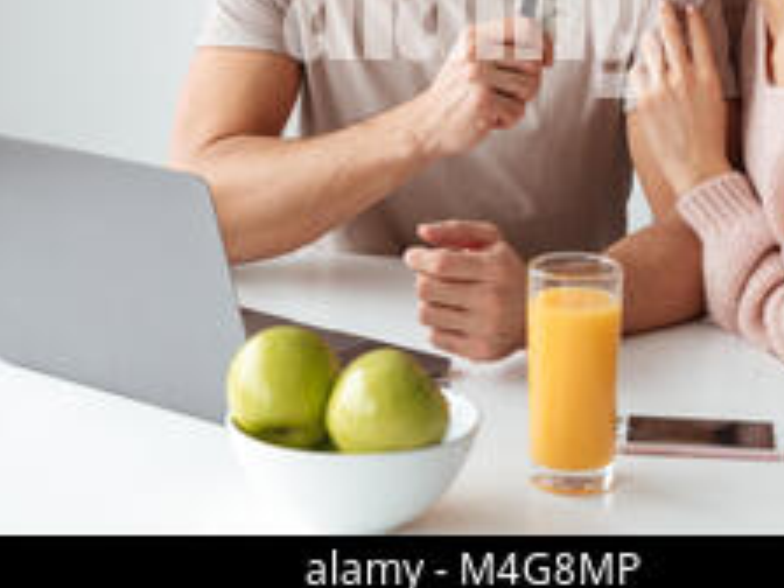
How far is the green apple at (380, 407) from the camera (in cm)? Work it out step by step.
Edge pixels: (326, 408), (449, 408)
Physical size: about 7.3 cm
Apparent size = 449 - 326 = 123 px
Focal length: about 1720 px
Depth = focal length * physical size / apparent size = 1720 * 7.3 / 123 = 102.1 cm
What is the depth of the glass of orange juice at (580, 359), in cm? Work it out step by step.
Edge pixels: (574, 253), (574, 494)
Physical size: about 16.1 cm
Apparent size = 494 - 253 = 241 px
Depth = focal length * physical size / apparent size = 1720 * 16.1 / 241 = 114.9 cm
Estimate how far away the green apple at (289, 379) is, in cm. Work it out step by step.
Edge pixels: (282, 324), (282, 446)
Physical size: about 7.4 cm
Apparent size = 446 - 324 = 122 px
Depth = focal length * physical size / apparent size = 1720 * 7.4 / 122 = 104.3 cm
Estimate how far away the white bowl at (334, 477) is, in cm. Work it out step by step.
Edge pixels: (238, 468), (480, 431)
Physical size: about 14.6 cm
Apparent size = sqrt((480 - 238)^2 + (468 - 431)^2) = 245 px
Depth = focal length * physical size / apparent size = 1720 * 14.6 / 245 = 102.5 cm
